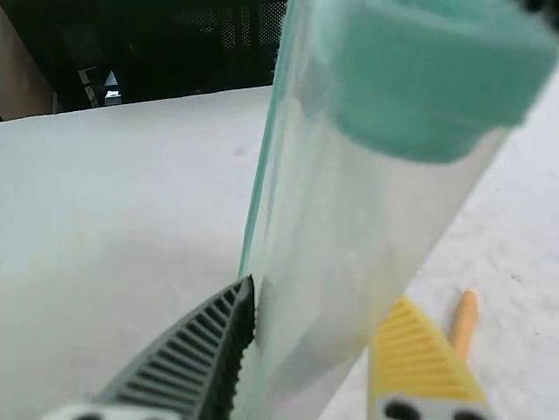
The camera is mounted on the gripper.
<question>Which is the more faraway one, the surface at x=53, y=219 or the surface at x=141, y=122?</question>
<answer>the surface at x=141, y=122</answer>
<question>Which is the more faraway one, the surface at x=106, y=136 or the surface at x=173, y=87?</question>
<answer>the surface at x=173, y=87</answer>
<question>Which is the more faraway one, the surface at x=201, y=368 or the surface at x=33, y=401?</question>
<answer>the surface at x=33, y=401</answer>
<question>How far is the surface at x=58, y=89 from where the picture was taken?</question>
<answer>about 1.306m</answer>
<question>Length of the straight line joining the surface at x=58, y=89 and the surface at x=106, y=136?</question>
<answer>about 1.110m</answer>
